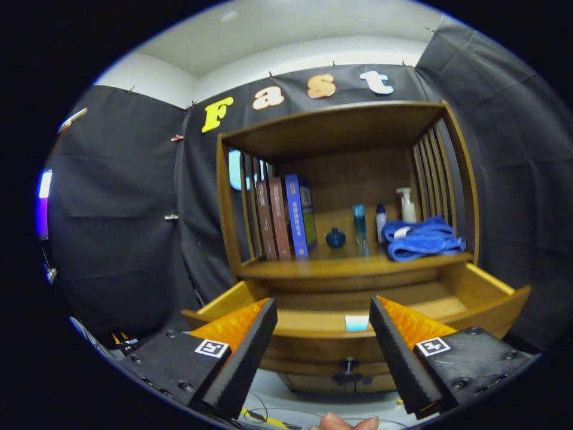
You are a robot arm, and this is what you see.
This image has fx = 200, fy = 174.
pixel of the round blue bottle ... <335, 237>
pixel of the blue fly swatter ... no blue fly swatter visible
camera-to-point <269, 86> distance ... 45.8 inches
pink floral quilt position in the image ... not in the image
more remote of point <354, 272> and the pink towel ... not in this picture
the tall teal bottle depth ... 22.4 inches
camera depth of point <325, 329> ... 12.4 inches
